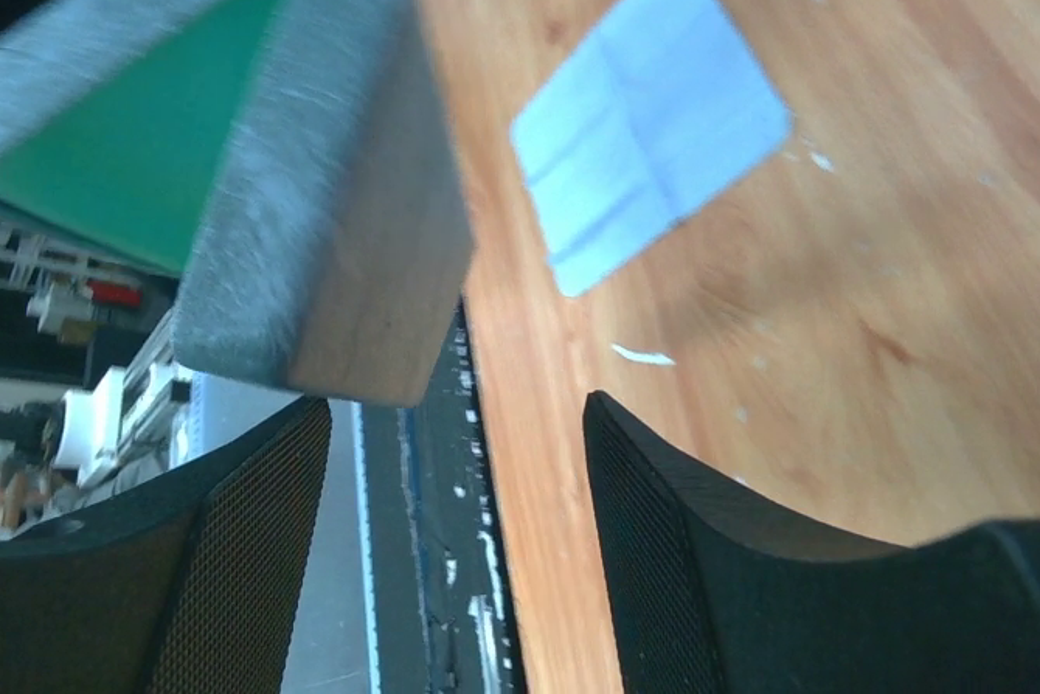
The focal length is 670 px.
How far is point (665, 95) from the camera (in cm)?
31.8
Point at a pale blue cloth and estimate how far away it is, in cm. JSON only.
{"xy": [657, 115], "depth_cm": 31.9}
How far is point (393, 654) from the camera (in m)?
0.395
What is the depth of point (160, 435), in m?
0.866
